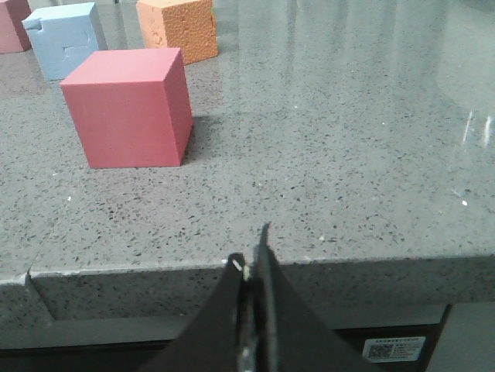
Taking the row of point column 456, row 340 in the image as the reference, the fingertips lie above it.
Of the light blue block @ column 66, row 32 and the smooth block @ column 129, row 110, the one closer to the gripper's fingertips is the smooth block.
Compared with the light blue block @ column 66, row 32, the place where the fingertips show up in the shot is lower.
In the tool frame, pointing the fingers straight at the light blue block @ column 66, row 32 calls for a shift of 18.3 cm to the left and 7.1 cm up.
